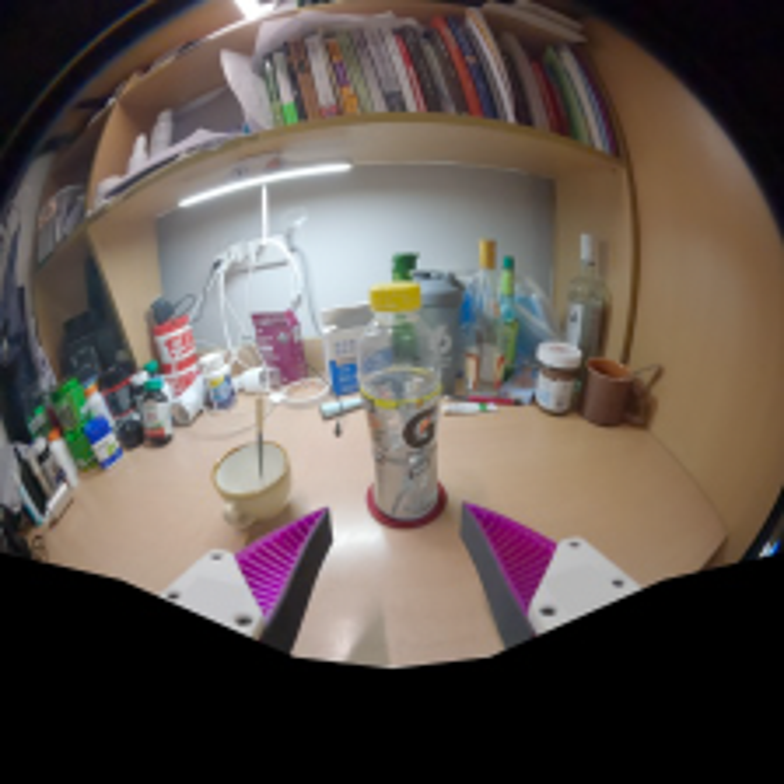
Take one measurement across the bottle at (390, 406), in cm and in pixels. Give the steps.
Real size ≈ 5.7 cm
Opposite edges: (365, 408), (435, 403)
Size in the image = √((435 - 365)² + (408 - 403)²) = 70 px
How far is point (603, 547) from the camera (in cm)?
24.1
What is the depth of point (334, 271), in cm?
73.7
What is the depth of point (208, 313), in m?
0.736
